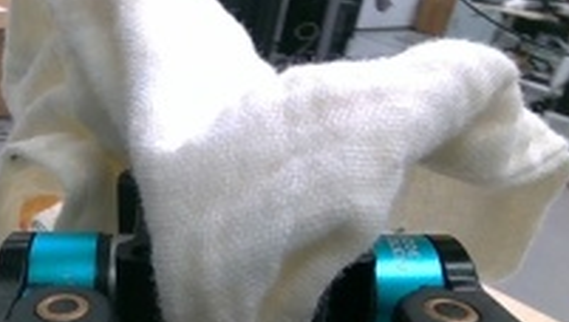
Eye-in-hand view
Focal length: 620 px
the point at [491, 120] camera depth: 97 mm
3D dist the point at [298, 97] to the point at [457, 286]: 33 mm
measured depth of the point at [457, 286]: 88 mm
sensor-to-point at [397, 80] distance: 86 mm
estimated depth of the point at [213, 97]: 90 mm
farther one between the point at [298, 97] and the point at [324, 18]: the point at [324, 18]
